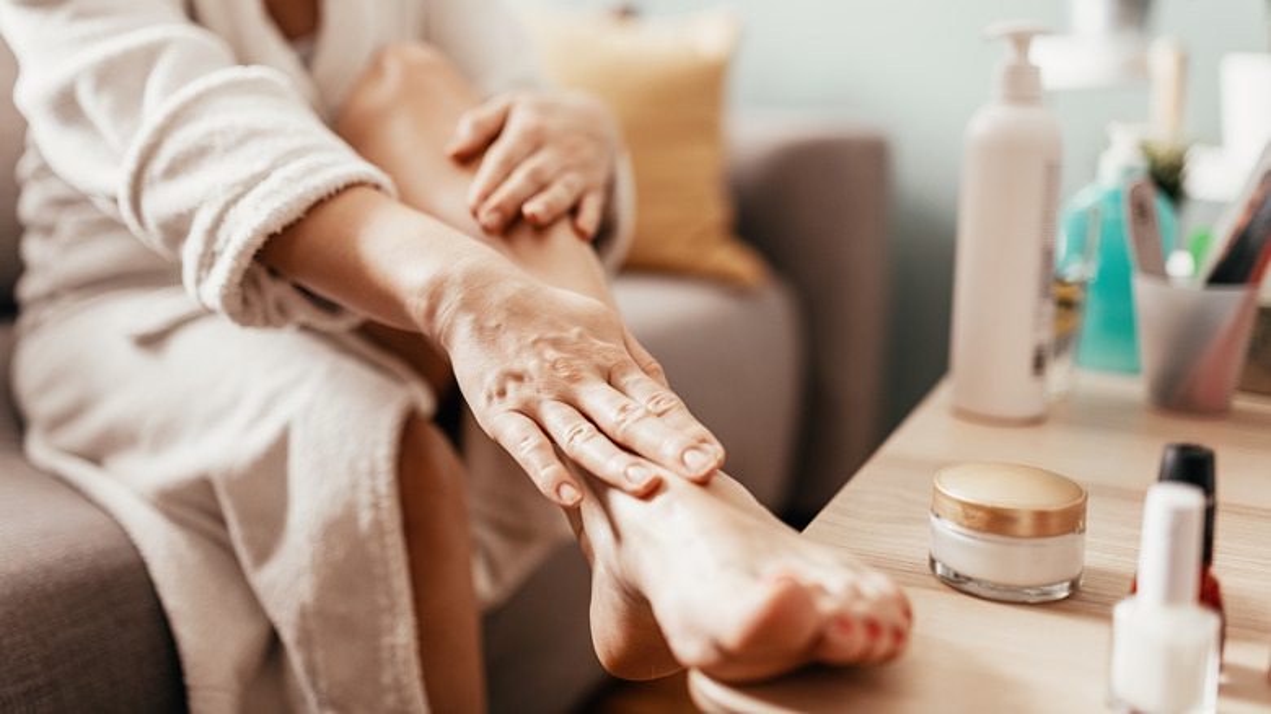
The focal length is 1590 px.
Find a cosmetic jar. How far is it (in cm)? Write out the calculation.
Location: (1007, 532)
Endpoints: (931, 507), (1084, 555)
Apparent size = sqrt((1084 - 931)^2 + (555 - 507)^2) = 160 px
Real size ≈ 6.8 cm
Distance = focal length * real size / apparent size = 1590 * 6.8 / 160 = 67.6 cm
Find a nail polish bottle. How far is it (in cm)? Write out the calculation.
Location: (1205, 480)
Endpoints: (1185, 444), (1221, 657)
Apparent size = sqrt((1221 - 1185)^2 + (657 - 444)^2) = 216 px
Real size ≈ 8.7 cm
Distance = focal length * real size / apparent size = 1590 * 8.7 / 216 = 64.0 cm
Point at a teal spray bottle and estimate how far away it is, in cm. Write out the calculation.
Location: (1113, 251)
Endpoints: (1107, 369), (1123, 124)
Apparent size = sqrt((1123 - 1107)^2 + (369 - 124)^2) = 246 px
Real size ≈ 16.0 cm
Distance = focal length * real size / apparent size = 1590 * 16.0 / 246 = 103.4 cm
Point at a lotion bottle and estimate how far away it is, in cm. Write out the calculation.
Location: (1006, 245)
Endpoints: (996, 418), (1019, 23)
Apparent size = sqrt((1019 - 996)^2 + (418 - 23)^2) = 396 px
Real size ≈ 22.2 cm
Distance = focal length * real size / apparent size = 1590 * 22.2 / 396 = 89.1 cm
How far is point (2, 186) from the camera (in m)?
1.165
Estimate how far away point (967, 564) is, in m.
0.683
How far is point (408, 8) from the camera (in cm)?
117.1
